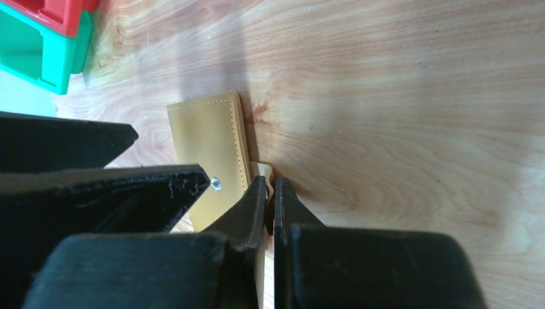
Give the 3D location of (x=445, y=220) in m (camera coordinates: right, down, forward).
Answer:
(0.064, 0.024, 0.099)

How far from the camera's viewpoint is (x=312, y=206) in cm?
14.1

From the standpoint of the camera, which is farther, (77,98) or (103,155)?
(77,98)

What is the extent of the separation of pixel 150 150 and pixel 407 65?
24.0 cm

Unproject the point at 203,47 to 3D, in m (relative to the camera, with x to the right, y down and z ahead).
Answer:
(-0.042, -0.067, 0.175)

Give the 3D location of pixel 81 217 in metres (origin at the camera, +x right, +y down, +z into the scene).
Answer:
(-0.063, 0.021, 0.091)

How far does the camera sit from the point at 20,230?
0.079 metres

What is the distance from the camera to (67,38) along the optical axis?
26.8cm

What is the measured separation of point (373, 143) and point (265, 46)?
0.072 metres

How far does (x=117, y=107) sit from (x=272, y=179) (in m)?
0.238

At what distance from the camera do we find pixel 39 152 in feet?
0.500

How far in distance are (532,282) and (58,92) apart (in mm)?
453

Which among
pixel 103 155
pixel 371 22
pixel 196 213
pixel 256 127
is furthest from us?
pixel 196 213

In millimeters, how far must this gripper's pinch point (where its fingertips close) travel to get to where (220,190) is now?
31

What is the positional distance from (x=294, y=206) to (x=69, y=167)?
0.479 feet

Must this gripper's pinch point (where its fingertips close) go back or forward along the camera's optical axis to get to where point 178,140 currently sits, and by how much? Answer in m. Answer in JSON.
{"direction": "forward", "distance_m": 0.041}

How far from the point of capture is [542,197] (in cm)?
8.0

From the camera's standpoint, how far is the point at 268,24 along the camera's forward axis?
0.134m

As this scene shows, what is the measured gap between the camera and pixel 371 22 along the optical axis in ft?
0.333

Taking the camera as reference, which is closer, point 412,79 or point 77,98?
point 412,79

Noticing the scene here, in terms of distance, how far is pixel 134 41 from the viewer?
241 mm

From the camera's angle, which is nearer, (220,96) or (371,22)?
(371,22)

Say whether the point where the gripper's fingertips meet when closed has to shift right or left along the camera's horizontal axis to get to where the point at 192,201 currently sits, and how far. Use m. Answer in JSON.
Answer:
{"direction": "left", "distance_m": 0.030}

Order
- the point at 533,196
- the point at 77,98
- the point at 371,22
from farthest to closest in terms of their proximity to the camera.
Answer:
the point at 77,98
the point at 371,22
the point at 533,196

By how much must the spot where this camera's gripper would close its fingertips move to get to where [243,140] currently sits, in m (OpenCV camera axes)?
(-0.009, -0.025, 0.005)

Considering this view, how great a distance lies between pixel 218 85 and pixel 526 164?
0.488 feet

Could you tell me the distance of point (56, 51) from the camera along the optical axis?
285 millimetres
